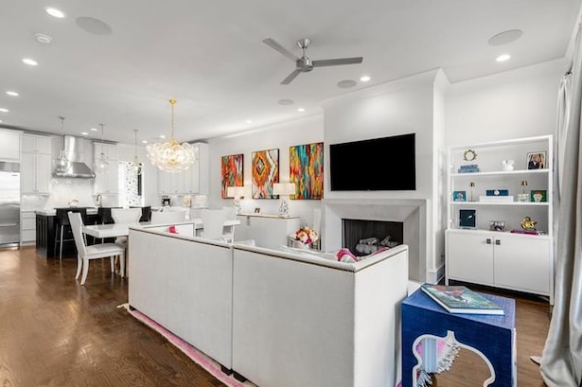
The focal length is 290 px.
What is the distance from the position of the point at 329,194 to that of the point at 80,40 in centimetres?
364

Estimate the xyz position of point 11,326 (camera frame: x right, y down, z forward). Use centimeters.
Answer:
(-253, 121, 258)

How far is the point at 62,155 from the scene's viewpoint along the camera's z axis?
19.7ft

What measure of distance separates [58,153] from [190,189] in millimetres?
3276

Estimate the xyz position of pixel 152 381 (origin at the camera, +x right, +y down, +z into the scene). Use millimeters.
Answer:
(-880, 1199, 1813)

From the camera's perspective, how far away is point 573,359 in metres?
1.74

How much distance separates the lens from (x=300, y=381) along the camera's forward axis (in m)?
1.46

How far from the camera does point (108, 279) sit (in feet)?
13.3

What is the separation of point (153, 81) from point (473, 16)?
12.1 feet

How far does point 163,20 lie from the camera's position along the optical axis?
2513 mm

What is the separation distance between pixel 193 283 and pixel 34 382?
1.11m

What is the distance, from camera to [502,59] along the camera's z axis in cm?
329

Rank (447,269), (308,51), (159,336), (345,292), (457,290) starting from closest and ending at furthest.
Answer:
(345,292) < (457,290) < (159,336) < (308,51) < (447,269)

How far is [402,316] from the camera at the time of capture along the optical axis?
5.23ft

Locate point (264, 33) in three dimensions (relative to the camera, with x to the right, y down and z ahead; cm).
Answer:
(-25, -151, 273)

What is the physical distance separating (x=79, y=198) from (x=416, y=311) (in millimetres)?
8811

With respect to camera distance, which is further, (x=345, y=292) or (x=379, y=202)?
(x=379, y=202)

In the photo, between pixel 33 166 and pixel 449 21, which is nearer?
pixel 449 21

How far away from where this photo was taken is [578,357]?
1.72 meters

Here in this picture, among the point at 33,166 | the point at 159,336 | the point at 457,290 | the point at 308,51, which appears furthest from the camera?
the point at 33,166

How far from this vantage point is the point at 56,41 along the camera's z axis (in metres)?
2.84

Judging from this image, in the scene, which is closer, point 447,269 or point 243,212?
point 447,269

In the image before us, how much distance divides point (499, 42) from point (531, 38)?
11.4 inches
